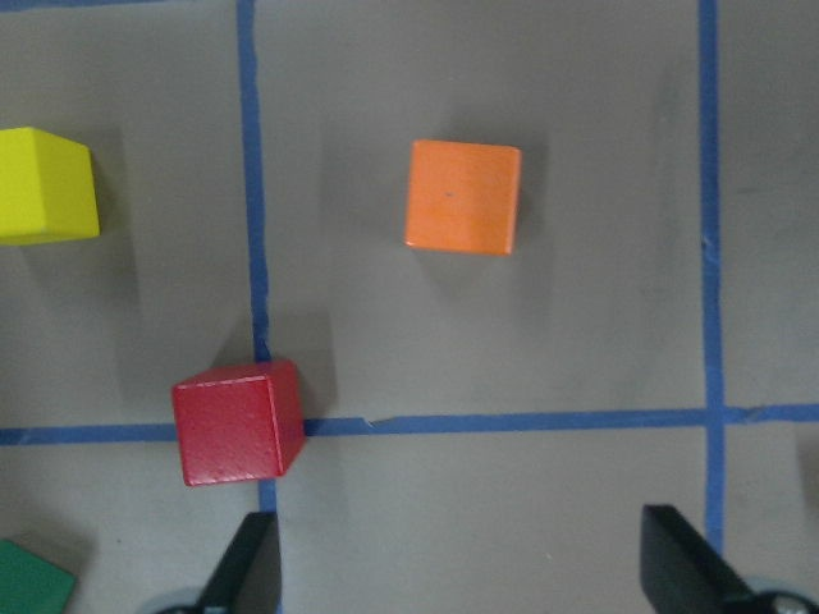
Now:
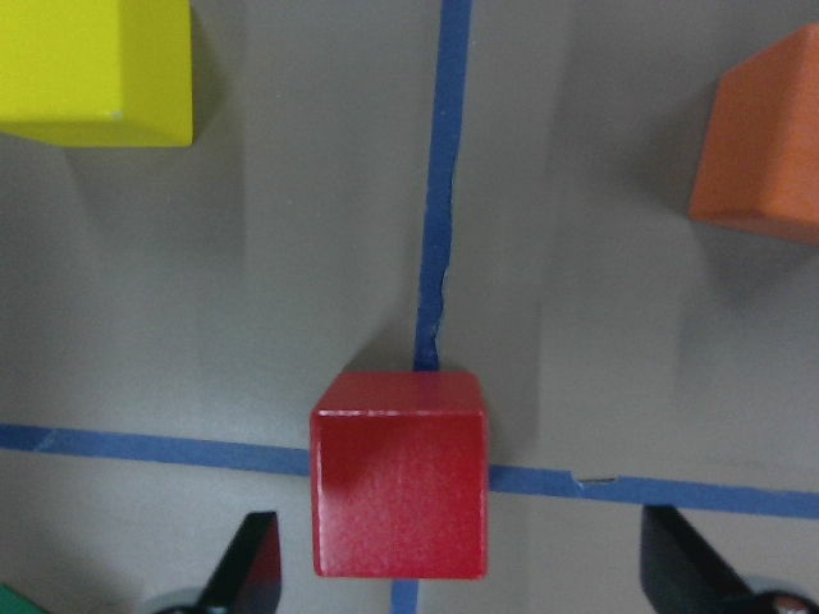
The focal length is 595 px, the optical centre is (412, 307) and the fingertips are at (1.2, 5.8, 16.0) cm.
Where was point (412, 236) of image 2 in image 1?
[243, 277]
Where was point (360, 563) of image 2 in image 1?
[207, 472]
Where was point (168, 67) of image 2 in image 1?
[76, 193]
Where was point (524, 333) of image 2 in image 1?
[320, 331]
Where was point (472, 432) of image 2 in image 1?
[264, 388]
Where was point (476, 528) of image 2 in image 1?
[273, 442]
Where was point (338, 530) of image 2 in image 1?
[191, 454]
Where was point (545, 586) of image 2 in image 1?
[356, 493]
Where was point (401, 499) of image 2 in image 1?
[227, 431]
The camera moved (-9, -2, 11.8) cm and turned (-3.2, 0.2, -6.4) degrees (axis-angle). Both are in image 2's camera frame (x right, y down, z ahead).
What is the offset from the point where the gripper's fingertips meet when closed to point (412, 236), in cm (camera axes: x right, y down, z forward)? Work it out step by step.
Match in image 1: (243, 277)
Lens distortion: small
With the camera's turn undone = (243, 277) rotated by (3.2, -0.2, 6.4) degrees = (246, 225)
Parallax in x = 246 - 412 = -166 px
Pixels from centre = 246 - 412 = -166 px
Depth = (focal length × move right - pixels from centre × move ahead) / parallax = (595 × (-9) - (-166) × 11.8) / (-166) = (-5355 - (-1958.8)) / (-166) = -3396.2 / (-166) = 20.5 cm
Right of the camera = (x - centre x) × depth / focal length = (412 - 412) × 20.5 / 595 = 0.0 cm
Down from the camera = (y - centre y) × depth / focal length = (236 - 307) × 20.5 / 595 = -2.4 cm
From the fingertips = (right, down, depth) - fingertips = (0.0, -2.4, 20.5) - (1.2, 5.8, 16.0) = (-1.2, -8.2, 4.5) cm
Between the fingers? no
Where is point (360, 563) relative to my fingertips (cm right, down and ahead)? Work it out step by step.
Match in image 1: (207, 472)
Lens distortion: small
With the camera's turn undone = (207, 472) rotated by (3.2, -0.2, 6.4) degrees = (192, 413)
Parallax in x = 192 - 360 = -168 px
Pixels from centre = 192 - 412 = -220 px
Depth = (focal length × move right - pixels from centre × move ahead) / parallax = (595 × (-9) - (-220) × 11.8) / (-168) = (-5355 - (-2596)) / (-168) = -2759 / (-168) = 16.4 cm
Right of the camera = (x - centre x) × depth / focal length = (360 - 412) × 16.4 / 595 = -1.4 cm
Down from the camera = (y - centre y) × depth / focal length = (563 - 307) × 16.4 / 595 = 7.1 cm
From the fingertips = (right, down, depth) - fingertips = (-1.4, 7.1, 16.4) - (1.2, 5.8, 16.0) = (-2.6, 1.3, 0.4) cm
Between the fingers? maybe
